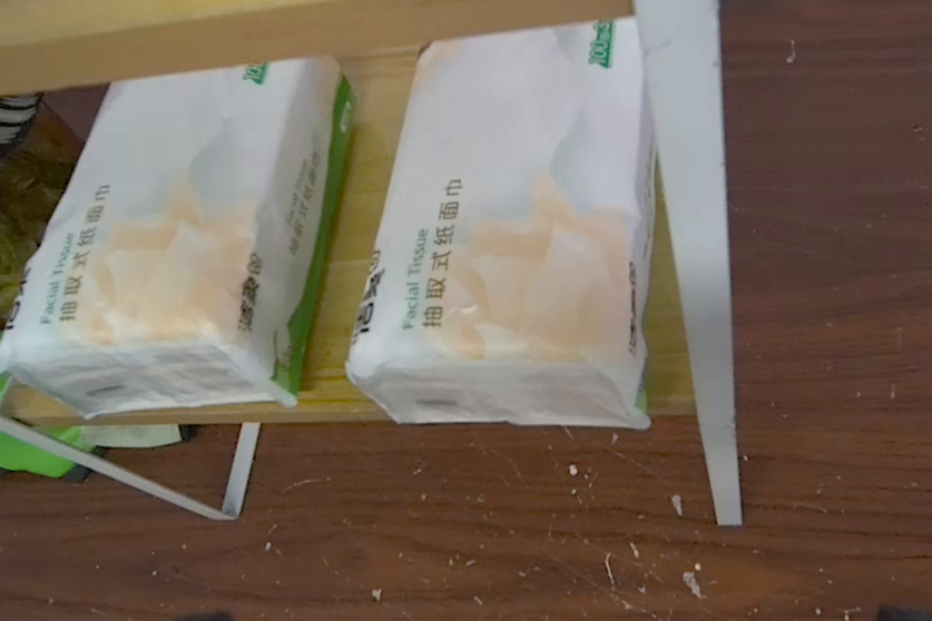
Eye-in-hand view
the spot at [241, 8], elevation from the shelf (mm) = 0
